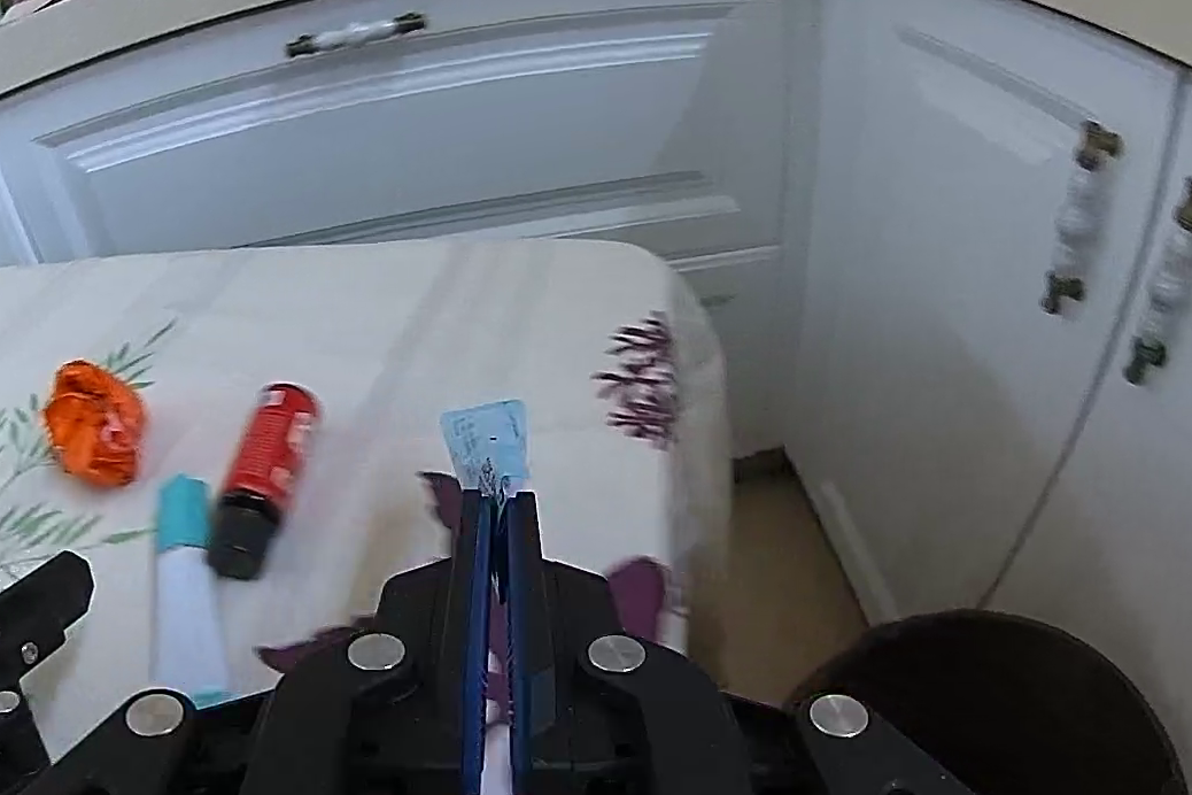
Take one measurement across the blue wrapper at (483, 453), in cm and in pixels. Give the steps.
True size ≈ 1.6 cm
Endpoints: (451, 457), (526, 448)
Size in pixels = √((526 − 451)² + (457 − 448)²) = 76 px
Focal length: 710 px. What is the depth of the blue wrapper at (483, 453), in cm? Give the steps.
Depth = focal length × true size / size in pixels = 710 × 1.6 / 76 = 14.9 cm
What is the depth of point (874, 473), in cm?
63.4
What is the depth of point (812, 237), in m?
0.70
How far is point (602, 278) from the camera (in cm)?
32.0
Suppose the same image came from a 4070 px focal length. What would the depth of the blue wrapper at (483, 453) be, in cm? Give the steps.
Depth = focal length × true size / size in pixels = 4070 × 1.6 / 76 = 85.7 cm
